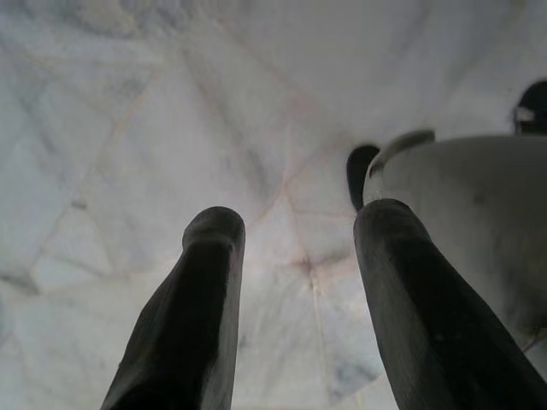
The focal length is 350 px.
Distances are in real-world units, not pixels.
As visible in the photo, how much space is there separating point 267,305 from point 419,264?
1.955 feet

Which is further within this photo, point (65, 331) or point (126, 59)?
point (65, 331)

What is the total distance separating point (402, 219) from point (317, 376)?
2.130ft

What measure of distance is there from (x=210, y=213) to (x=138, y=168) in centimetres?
57.3

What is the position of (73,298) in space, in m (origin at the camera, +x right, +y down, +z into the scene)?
(-0.403, 0.191, 0.695)

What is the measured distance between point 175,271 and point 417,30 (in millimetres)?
570

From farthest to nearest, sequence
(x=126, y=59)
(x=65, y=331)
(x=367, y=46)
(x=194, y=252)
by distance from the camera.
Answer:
(x=65, y=331) → (x=126, y=59) → (x=367, y=46) → (x=194, y=252)

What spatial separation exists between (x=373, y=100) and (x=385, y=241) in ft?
1.67

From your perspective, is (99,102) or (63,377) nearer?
(99,102)

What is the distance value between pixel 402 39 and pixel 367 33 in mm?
53

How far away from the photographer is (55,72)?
0.61 metres

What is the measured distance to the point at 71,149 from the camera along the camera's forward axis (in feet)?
2.07

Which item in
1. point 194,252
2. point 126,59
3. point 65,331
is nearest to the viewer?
point 194,252

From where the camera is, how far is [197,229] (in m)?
0.09

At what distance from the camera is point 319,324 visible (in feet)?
2.06

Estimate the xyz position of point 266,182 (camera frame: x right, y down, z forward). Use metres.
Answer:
(-0.015, -0.035, 0.591)

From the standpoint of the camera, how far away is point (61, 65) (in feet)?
1.98

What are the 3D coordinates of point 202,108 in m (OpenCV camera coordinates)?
(-0.120, -0.158, 0.579)

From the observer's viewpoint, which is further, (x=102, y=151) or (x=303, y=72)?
(x=102, y=151)

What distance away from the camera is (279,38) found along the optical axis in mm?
546

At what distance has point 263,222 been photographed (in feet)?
1.99

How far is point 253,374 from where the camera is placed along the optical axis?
0.67m

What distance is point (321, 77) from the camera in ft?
1.79
